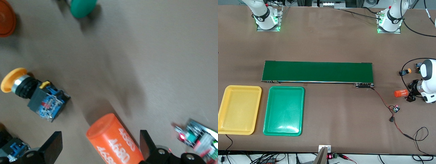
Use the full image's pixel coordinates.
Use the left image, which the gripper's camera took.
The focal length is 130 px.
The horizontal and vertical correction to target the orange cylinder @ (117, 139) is 2 cm right and 1 cm down.
